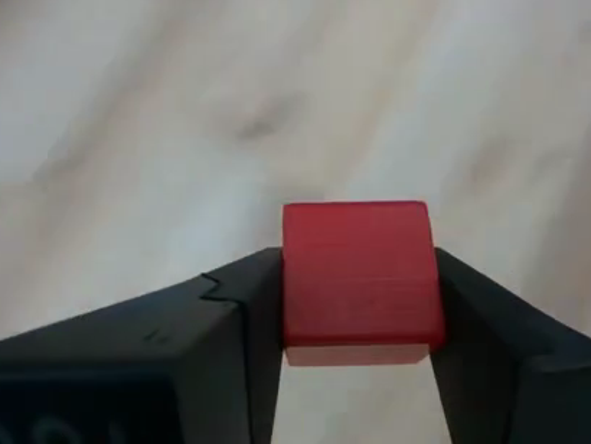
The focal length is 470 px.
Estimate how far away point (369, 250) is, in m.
0.09
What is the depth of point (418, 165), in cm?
22.6
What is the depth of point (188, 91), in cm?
23.7
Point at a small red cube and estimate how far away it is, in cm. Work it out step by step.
Location: (363, 317)
Edge pixels: (284, 285), (437, 281)
Size in the image = √((437 - 284)² + (285 - 281)²) = 153 px
True size ≈ 2.9 cm
Depth = focal length · true size / size in the image = 470 · 2.9 / 153 = 8.9 cm
